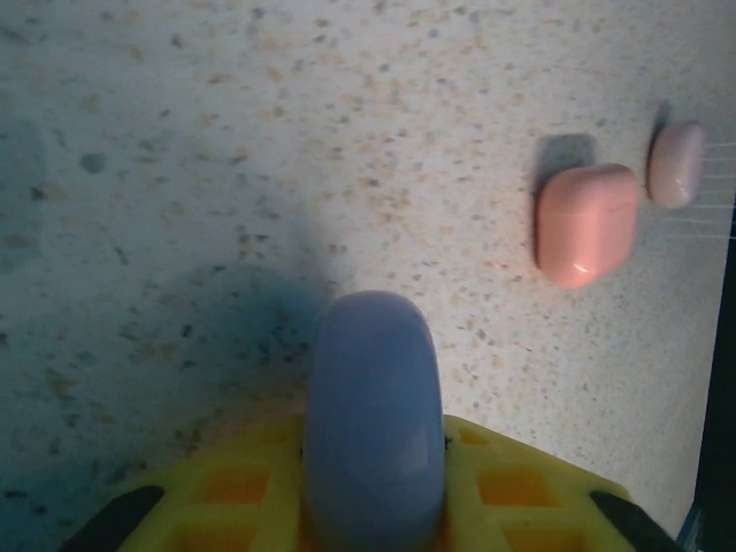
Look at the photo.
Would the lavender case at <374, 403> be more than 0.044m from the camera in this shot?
yes

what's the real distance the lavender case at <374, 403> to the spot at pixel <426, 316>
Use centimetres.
6.9cm

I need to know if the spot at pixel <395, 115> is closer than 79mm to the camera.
no

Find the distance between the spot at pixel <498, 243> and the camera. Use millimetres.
151mm

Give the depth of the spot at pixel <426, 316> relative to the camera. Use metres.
0.129m

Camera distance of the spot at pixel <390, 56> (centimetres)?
10.7cm

